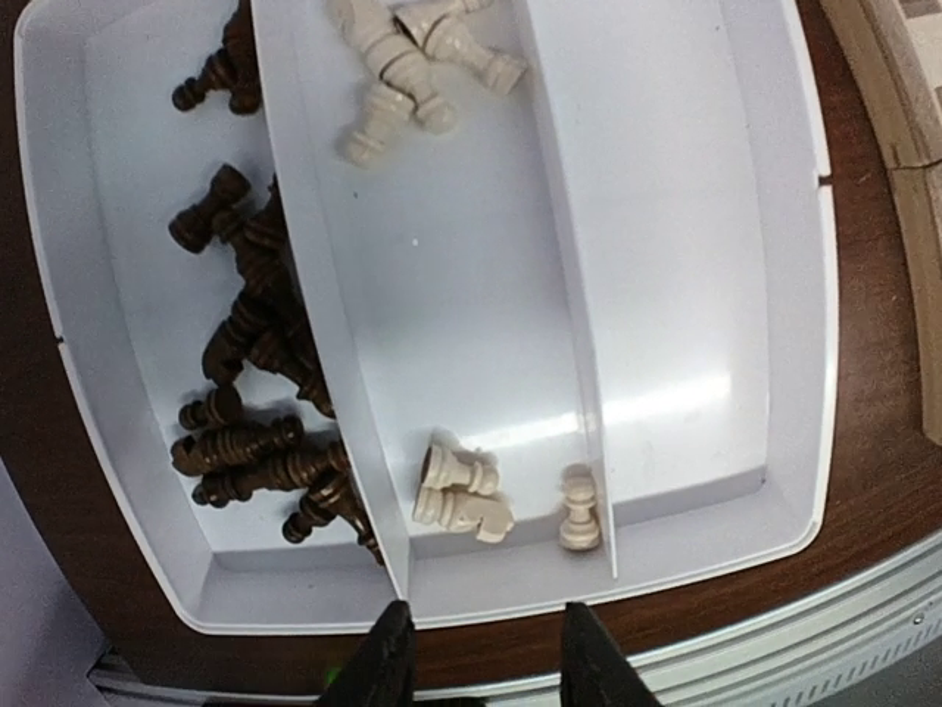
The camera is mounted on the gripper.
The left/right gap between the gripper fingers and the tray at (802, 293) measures 11 cm to the right.
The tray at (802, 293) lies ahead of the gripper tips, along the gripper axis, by 8 cm.
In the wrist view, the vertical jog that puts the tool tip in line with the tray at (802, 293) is 5 cm up.
